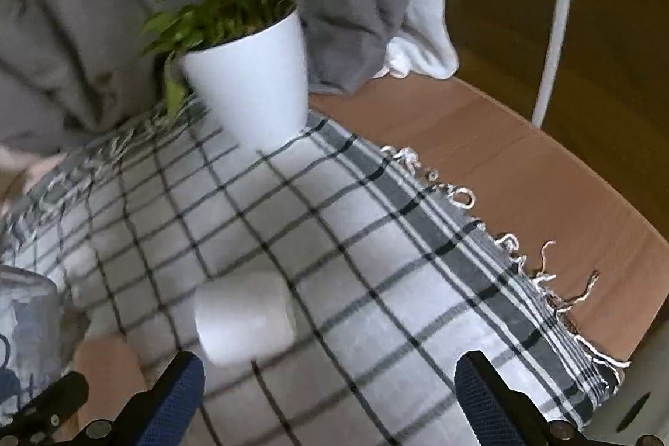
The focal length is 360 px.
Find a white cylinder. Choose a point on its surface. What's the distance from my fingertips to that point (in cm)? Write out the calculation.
Where the fingertips would meet: pixel (330, 356), depth ≈ 12.9 cm
White cylinder: pixel (246, 321), depth ≈ 24.6 cm
Forward = object depth - fingertip depth = 24.6 - 12.9 = 11.7 cm
Right of the fingertips ≈ -5.8 cm
Down from the fingertips ≈ 0.8 cm
Distance = √(forward² + right² + down²) = √(11.7² + (-5.8)² + 0.8²) = 13.1 cm
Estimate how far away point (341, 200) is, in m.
0.358
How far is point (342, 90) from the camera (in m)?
0.457
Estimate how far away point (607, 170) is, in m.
0.312
